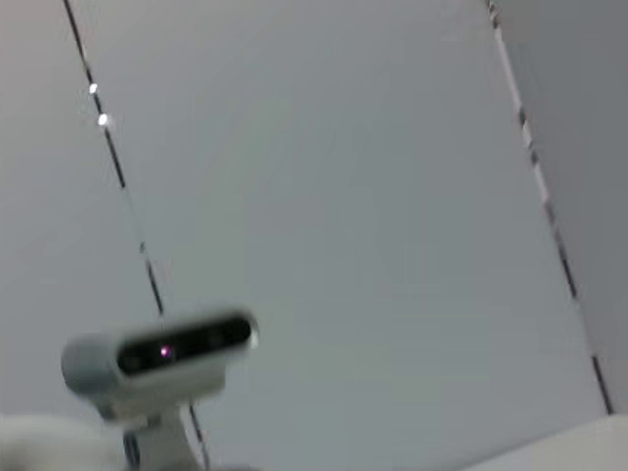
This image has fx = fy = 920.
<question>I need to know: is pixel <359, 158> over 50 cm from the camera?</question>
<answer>Yes</answer>
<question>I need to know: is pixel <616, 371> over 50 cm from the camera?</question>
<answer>Yes</answer>
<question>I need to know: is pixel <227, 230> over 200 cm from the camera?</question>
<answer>No</answer>
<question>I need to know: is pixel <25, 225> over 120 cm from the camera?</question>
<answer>No</answer>
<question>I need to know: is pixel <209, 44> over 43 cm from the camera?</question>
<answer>Yes</answer>
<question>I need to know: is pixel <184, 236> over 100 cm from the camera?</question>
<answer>No</answer>
